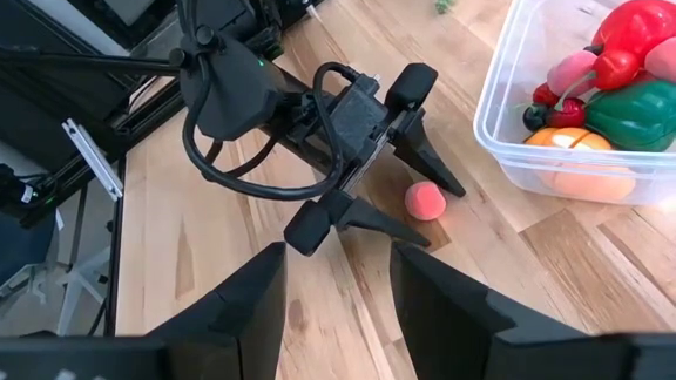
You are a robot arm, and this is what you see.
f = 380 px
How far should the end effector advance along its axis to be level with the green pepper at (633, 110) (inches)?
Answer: 6.0in forward.
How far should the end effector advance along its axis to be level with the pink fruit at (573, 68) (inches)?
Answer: 7.6in forward.
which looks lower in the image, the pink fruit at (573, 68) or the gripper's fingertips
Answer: The gripper's fingertips are lower in the image.
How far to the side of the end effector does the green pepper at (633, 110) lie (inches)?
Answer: My estimate is 7.8in right.
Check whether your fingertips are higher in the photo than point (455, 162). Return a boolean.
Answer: False.
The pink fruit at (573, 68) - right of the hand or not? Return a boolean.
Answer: True
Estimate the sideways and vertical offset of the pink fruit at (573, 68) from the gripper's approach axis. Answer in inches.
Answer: Move 7.1in right and 1.7in up.
